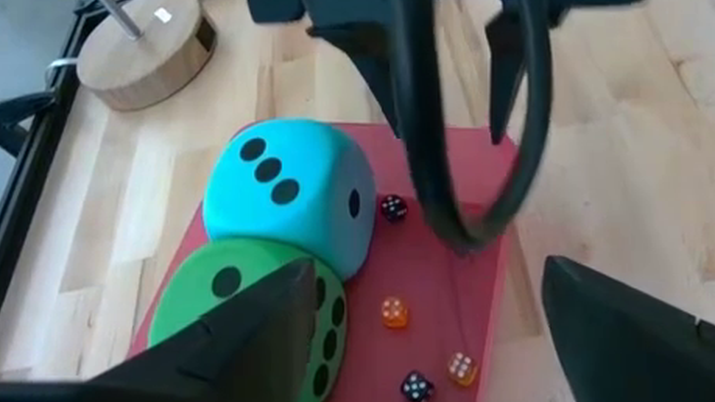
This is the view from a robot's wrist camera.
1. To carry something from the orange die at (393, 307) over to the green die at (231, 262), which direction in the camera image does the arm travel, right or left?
Left.
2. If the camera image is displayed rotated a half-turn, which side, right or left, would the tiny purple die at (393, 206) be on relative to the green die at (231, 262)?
Left.
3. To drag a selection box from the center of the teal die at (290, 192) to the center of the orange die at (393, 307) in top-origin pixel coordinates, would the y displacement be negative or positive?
Positive.
